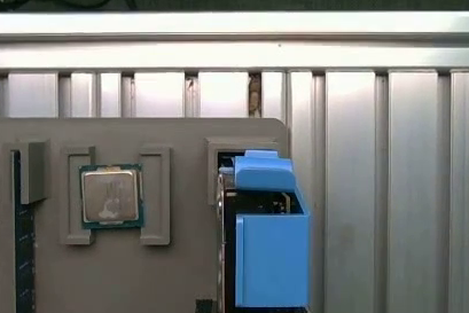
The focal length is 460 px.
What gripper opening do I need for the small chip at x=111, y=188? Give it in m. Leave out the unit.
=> 0.033
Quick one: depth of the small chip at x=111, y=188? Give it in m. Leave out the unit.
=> 0.265
